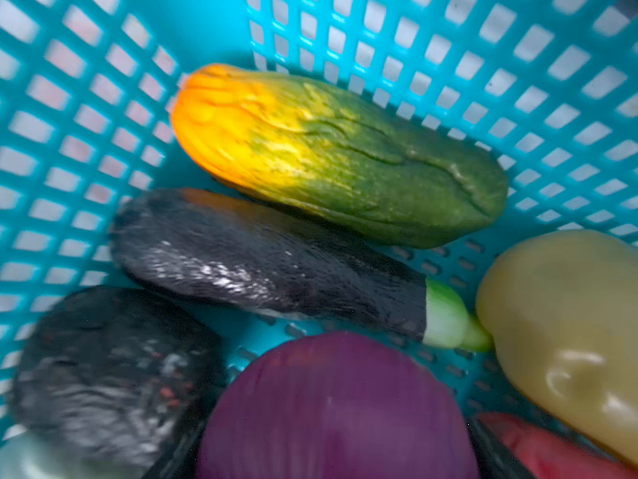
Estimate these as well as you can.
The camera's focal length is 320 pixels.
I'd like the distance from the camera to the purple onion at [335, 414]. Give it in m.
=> roughly 0.062 metres
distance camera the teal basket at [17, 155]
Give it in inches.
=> roughly 3.7 inches
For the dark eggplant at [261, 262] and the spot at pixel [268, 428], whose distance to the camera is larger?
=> the dark eggplant at [261, 262]
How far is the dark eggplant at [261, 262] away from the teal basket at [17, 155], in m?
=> roughly 0.074 metres
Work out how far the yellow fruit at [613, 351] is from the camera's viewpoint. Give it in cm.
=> roughly 9.8 centimetres
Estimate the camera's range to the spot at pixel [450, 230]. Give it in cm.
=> roughly 11.2 centimetres
